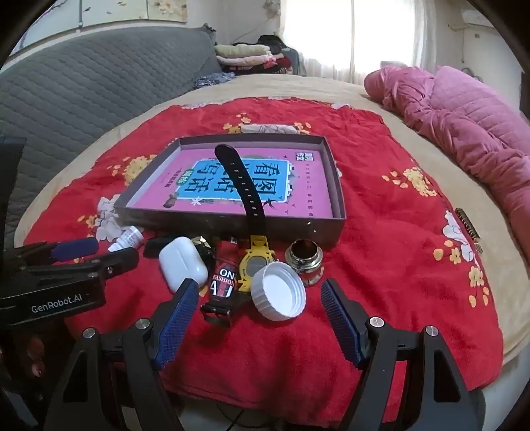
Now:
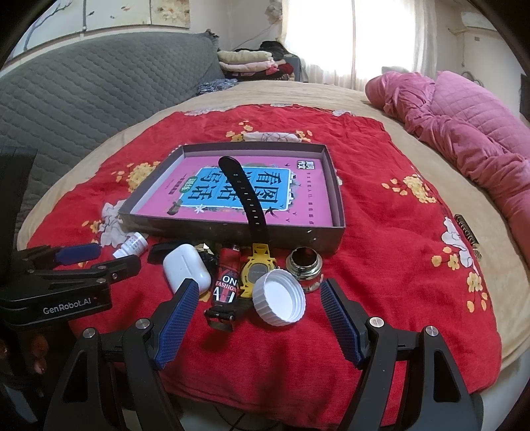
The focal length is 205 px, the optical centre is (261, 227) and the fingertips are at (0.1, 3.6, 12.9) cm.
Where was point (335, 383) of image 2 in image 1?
[336, 378]
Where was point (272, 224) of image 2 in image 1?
[270, 216]
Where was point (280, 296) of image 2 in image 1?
[279, 290]
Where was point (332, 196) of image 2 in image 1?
[331, 188]
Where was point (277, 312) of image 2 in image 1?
[276, 307]
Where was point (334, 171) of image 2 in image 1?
[333, 163]
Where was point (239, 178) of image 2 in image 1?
[236, 167]
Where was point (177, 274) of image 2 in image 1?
[173, 268]
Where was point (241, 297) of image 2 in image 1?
[239, 291]
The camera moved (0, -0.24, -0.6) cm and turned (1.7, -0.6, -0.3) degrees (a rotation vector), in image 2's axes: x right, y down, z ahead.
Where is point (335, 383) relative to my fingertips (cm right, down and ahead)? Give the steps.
Same point in image 1: (336, 378)
Lens distortion: too large to triangulate
Depth ≈ 12.6 cm
Right of the camera ≈ 6.2 cm
Down from the camera ≈ 13.1 cm
Offset = (right, down, depth) - fingertips = (6.2, 13.1, 12.6) - (0.1, 3.6, 12.9) = (6.1, 9.5, -0.3) cm
If I closed now, would that point be between the fingertips? no
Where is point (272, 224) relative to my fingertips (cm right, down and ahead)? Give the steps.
Same point in image 1: (270, 216)
Lens distortion: small
With the camera's turn undone = (270, 216) rotated by (-1.7, 0.6, 0.3) degrees = (272, 222)
Disparity in y = 222 - 224 = -2 px, too small to triangulate
Depth ≈ 21.0 cm
Right of the camera = (x - centre x) × depth / focal length = (272 - 261) × 21.0 / 205 = 1.1 cm
Down from the camera = (y - centre y) × depth / focal length = (224 - 227) × 21.0 / 205 = -0.3 cm
Offset = (right, down, depth) - fingertips = (1.1, -0.3, 21.0) - (0.1, 3.6, 12.9) = (1.0, -3.9, 8.1) cm
If I closed now, would that point be between the fingertips? no
